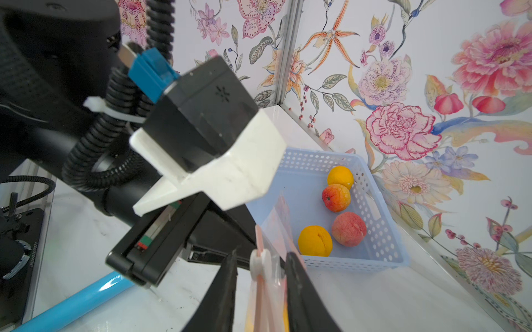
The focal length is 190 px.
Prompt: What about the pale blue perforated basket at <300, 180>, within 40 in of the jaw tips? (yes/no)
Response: yes

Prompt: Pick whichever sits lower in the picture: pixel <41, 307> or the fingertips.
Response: Pixel <41, 307> is lower in the picture.

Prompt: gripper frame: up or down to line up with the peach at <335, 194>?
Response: To aim directly at the peach at <335, 194>, the end effector must shift, in its own frame, down.

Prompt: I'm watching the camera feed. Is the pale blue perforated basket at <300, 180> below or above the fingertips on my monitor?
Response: The pale blue perforated basket at <300, 180> appears above the fingertips in the image.

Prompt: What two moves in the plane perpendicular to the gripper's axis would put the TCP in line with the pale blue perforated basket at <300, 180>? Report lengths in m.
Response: To center the pale blue perforated basket at <300, 180> on the tool axis, the gripper moves 0.108 m right and 0.192 m down.

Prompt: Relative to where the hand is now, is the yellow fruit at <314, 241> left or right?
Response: With the gripper as reference, the yellow fruit at <314, 241> sits to the right.

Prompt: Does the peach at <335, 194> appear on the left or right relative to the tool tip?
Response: In the photo, the peach at <335, 194> is found to the right of the gripper.

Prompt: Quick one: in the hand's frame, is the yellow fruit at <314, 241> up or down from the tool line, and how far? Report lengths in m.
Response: The up/down offset of the yellow fruit at <314, 241> from the tool axis, in the gripper frame, is 0.204 m down.

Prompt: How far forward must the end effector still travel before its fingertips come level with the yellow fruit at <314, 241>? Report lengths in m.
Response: Along the tool axis, the yellow fruit at <314, 241> sits beyond the tool tip by 0.193 m.

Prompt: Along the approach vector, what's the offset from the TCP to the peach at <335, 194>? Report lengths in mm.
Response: The axial distance from the jaws to the peach at <335, 194> is 295 mm.

